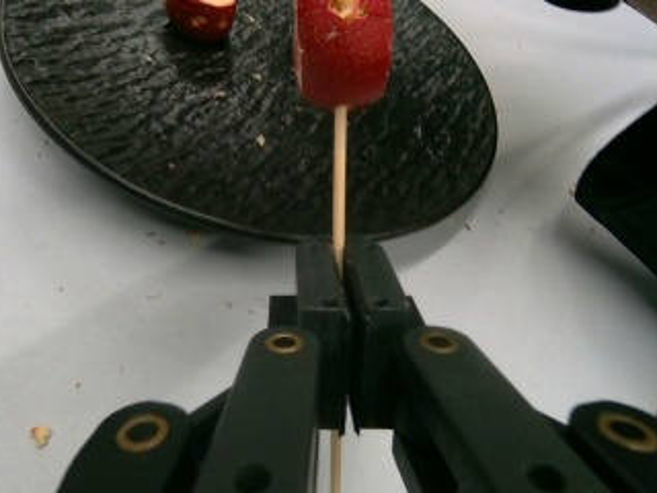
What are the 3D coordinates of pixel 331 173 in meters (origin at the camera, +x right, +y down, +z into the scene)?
(0.001, -0.028, 0.170)

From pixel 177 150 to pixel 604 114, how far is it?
274 millimetres

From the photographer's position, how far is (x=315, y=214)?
0.148 metres

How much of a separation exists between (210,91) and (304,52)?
0.342ft

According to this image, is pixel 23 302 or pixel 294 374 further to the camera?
pixel 23 302

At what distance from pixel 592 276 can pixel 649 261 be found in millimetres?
21

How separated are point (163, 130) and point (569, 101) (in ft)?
0.837

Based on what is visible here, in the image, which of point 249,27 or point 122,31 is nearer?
point 122,31

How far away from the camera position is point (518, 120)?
0.854 feet

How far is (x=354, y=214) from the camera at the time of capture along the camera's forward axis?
0.154m

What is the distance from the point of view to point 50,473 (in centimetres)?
10.2

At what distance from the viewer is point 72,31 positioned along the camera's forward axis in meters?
0.160

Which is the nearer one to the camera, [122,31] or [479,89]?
[122,31]

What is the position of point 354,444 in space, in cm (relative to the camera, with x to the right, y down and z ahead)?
(0.7, 5.6, 12.6)

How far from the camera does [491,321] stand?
17.3cm

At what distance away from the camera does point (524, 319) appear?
0.179m

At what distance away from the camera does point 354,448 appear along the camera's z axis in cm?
12.5
